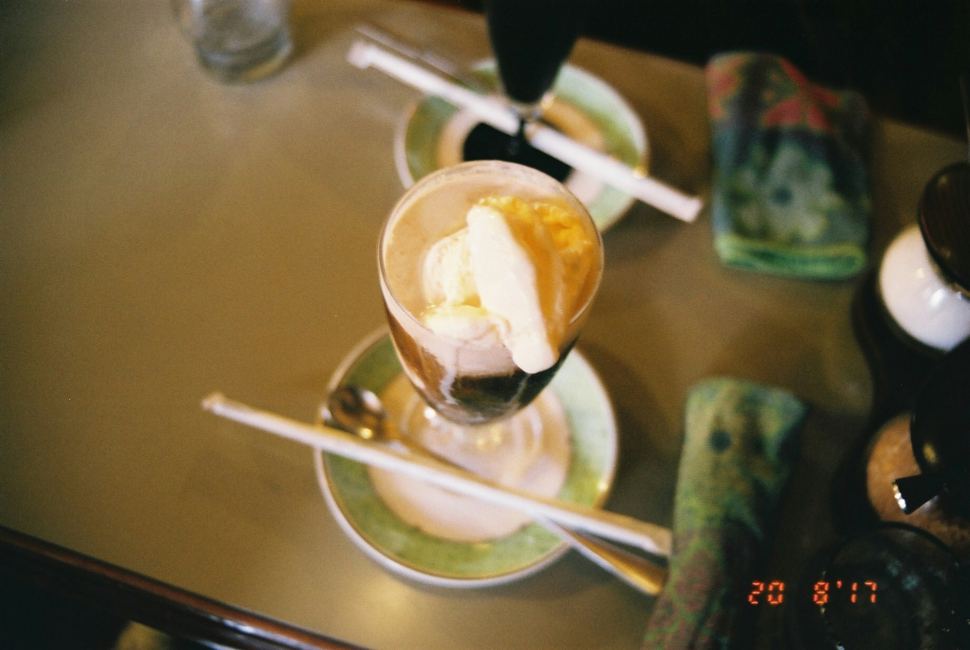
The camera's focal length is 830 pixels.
**Question:** Does the metal spoon fall at a range of less than 20 inches from the camera?
**Answer:** yes

**Question:** Estimate the true distance between the green saucer near 451,553 and the glass dessert cup near 463,367. Tell me briefly.
**Answer:** I'd say 3.6 inches.

**Question:** If I'm looking through this camera, how far away is the iced coffee float? Tell me briefly.
**Answer:** Depth: 11.0 inches.

**Question:** Tell which is farther away: the glass dessert cup near 463,367 or the white drinking straw near 446,474. Tell me briefly.
**Answer:** The farther one is the white drinking straw.

**Question:** Depth reading at the green saucer near 451,553? Tell me briefly.
**Answer:** About 13.6 inches.

**Question:** What is the depth value of the spot at pixel 185,178? Tell me briefly.
**Answer:** Approximately 17.9 inches.

**Question:** What's the 3D distance the metal spoon near 381,429 to the iced coffee float near 487,285? Tell me briefly.
**Answer:** Around 4.9 inches, point to point.

